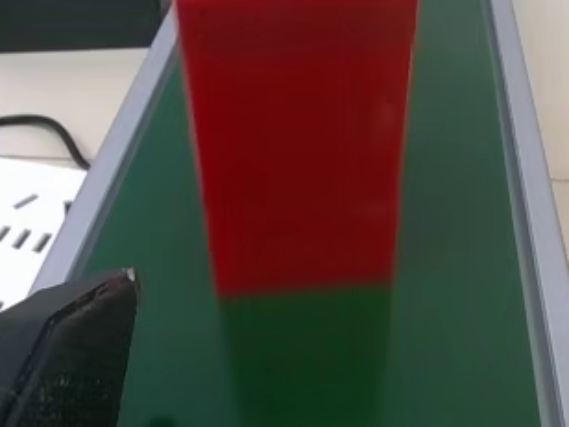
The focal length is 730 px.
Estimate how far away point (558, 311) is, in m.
0.122
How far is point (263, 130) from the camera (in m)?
0.102
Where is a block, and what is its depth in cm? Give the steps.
Position in the image: (296, 104)
Endpoints: (191, 109), (408, 93)
Size in pixels = √((408 − 191)² + (109 − 93)²) = 218 px
Actual size ≈ 3.0 cm
Distance = focal length × actual size ÷ size in pixels = 730 × 3.0 ÷ 218 = 10.0 cm
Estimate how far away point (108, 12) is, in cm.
31.5
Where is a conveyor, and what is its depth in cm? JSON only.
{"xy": [344, 387], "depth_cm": 11.1}
